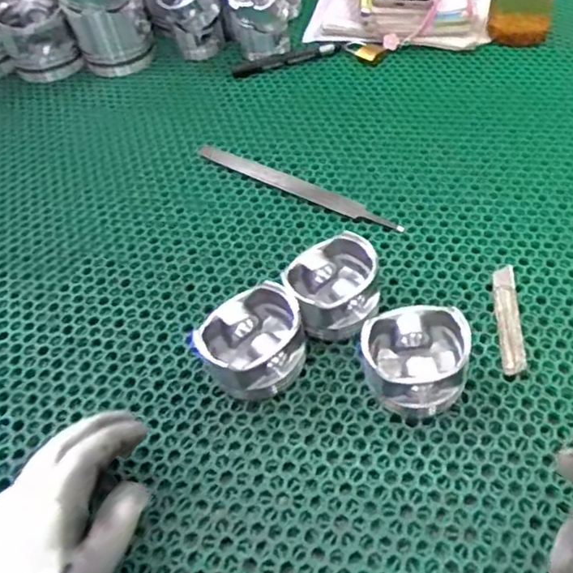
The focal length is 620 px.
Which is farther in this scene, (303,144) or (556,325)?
(303,144)

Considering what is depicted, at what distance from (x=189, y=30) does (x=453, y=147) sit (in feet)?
1.189

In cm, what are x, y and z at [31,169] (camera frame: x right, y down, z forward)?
(-27.5, -13.0, 71.0)

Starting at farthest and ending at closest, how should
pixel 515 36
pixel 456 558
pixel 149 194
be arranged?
pixel 515 36
pixel 149 194
pixel 456 558

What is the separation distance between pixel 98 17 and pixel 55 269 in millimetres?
315

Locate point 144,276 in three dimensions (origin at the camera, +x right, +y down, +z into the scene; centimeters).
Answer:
(-12.6, -1.1, 58.9)

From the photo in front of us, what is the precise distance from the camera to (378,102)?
694mm

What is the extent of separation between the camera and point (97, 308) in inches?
22.68

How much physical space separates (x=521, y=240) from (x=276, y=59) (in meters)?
0.400

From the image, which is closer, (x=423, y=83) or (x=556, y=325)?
(x=556, y=325)

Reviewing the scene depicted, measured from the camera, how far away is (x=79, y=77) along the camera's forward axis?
818 mm

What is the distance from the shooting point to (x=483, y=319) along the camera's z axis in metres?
0.497

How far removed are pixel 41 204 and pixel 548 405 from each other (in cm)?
52.0

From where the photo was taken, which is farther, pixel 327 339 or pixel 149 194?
pixel 149 194

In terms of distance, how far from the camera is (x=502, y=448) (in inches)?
17.08

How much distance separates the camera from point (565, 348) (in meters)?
0.470

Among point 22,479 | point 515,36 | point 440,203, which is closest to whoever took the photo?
point 22,479

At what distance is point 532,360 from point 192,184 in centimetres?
37.5

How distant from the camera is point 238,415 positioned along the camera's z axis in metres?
0.486

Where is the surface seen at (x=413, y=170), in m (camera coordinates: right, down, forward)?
(0.130, -0.118, 0.617)

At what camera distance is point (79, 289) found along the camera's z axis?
593 mm

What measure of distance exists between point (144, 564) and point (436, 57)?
0.608 metres

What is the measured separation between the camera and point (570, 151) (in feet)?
1.978
